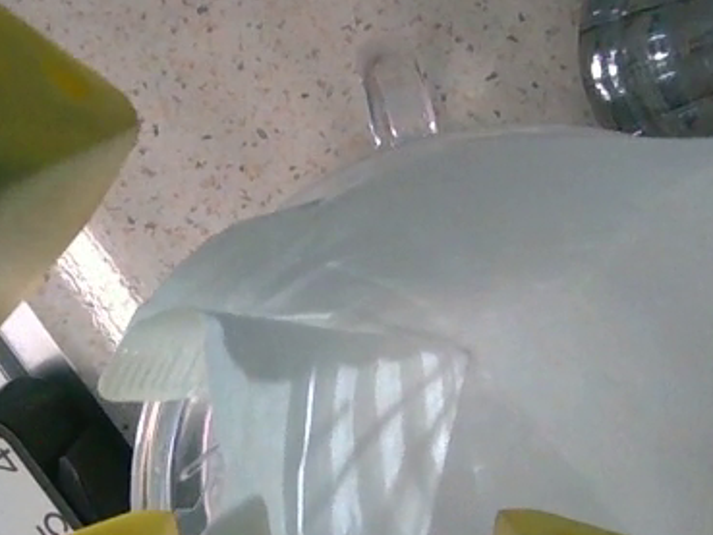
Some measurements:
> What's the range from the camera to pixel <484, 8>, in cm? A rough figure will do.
Around 26 centimeters.
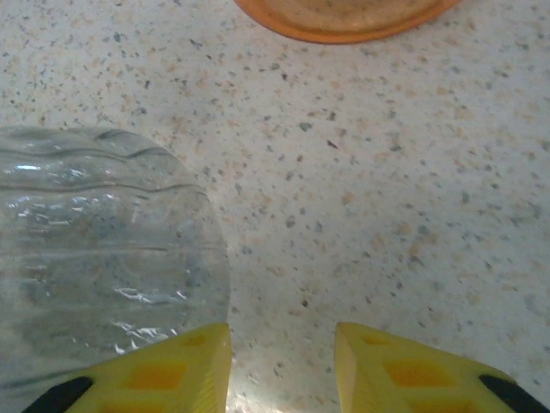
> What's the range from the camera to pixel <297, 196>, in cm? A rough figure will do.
Around 12 centimeters.
